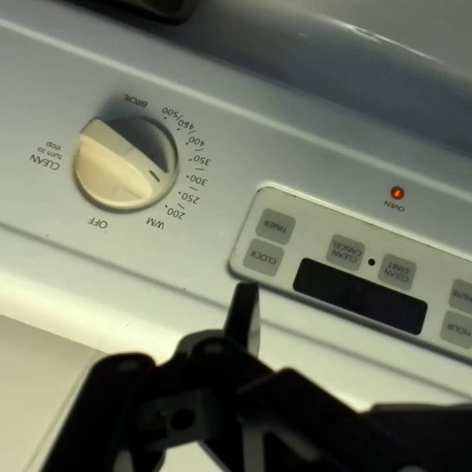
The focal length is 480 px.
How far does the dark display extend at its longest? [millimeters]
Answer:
around 71 mm
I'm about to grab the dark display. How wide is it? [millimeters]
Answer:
around 19 mm
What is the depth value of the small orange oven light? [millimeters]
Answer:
around 269 mm
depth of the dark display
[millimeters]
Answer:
around 254 mm
